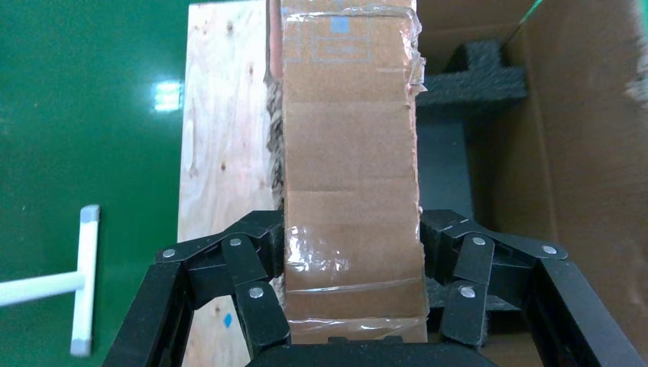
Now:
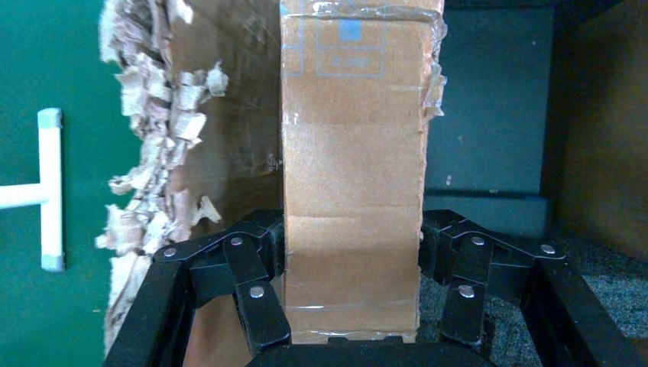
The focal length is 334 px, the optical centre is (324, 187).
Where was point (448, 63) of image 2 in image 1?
hidden
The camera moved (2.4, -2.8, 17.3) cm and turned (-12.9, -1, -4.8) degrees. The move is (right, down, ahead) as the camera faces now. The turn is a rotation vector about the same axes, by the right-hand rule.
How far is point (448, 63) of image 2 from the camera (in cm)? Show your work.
In image 1: hidden, so can't triangulate
Depth by eye ≈ 31.8 cm
